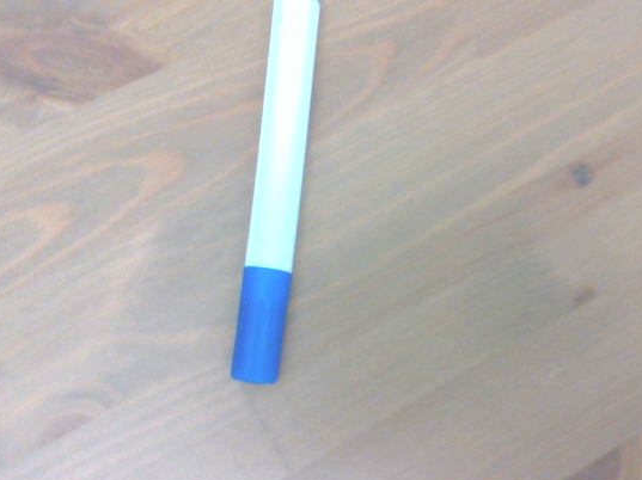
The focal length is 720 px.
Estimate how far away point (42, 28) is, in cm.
24.0
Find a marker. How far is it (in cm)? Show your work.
Position in the image: (267, 277)
Endpoints: (254, 188), (301, 193)
Size in the image = sqrt((301 - 254)^2 + (193 - 188)^2) = 47 px
Real size: about 1.4 cm
Depth = focal length * real size / size in the image = 720 * 1.4 / 47 = 21.4 cm
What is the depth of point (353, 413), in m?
0.231
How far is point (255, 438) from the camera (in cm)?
22.6
